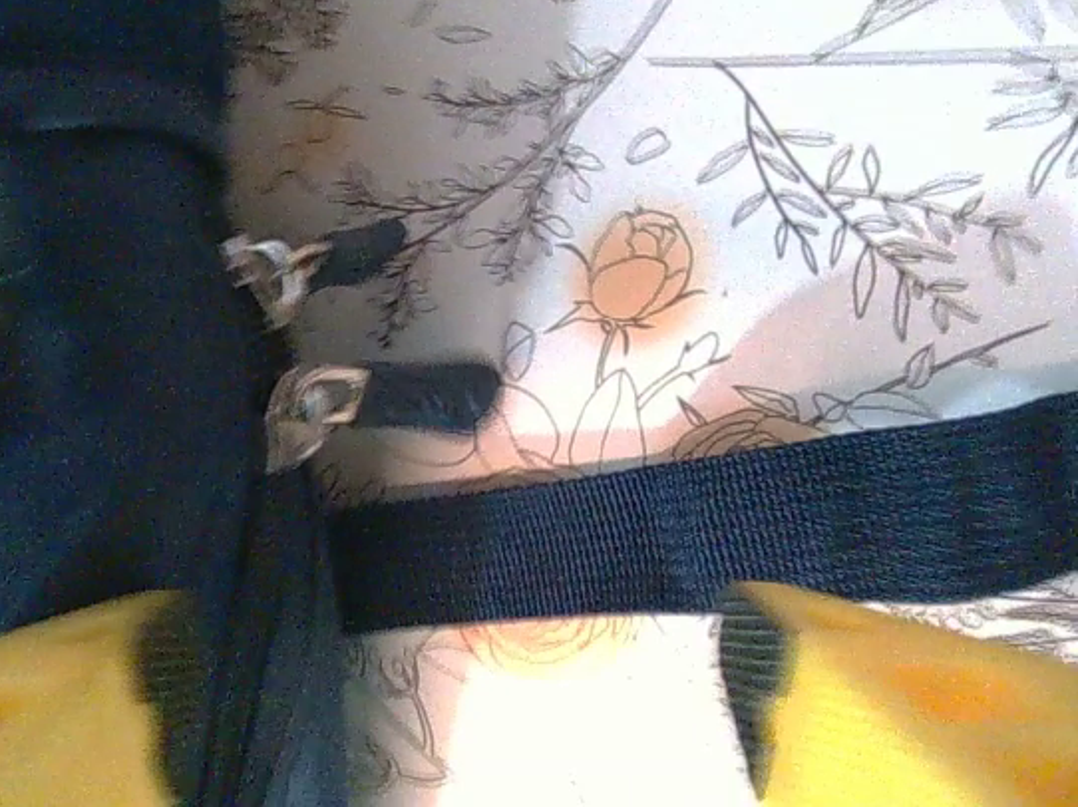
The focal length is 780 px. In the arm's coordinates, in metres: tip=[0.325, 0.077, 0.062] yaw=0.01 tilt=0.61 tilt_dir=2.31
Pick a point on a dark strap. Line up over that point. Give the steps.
Dark strap: pixel (703, 529)
Going straight down, the gripper lands at: (562, 535)
Gap right in the image: about 0.023 m
Gap up in the image: about 0.004 m
Image right, in the arm's axes = (cos(yaw), sin(yaw)) = (cos(0.01), sin(0.01)) = (1.000, 0.010)
Image up, in the arm's axes = (-sin(yaw), cos(yaw)) = (-0.010, 1.000)
Move = gap right * image right + gap up * image up = 0.023 * (1.000, 0.010) + 0.004 * (-0.010, 1.000) = (0.023, 0.004) m
New position = tip + move = (0.325, 0.077) + (0.023, 0.004) = (0.348, 0.081) m
Length of the move = sqrt(0.023^2 + 0.004^2) = 0.023 m
Already lined up (within 0.02 m)? 0.023 >= 0.02, so no
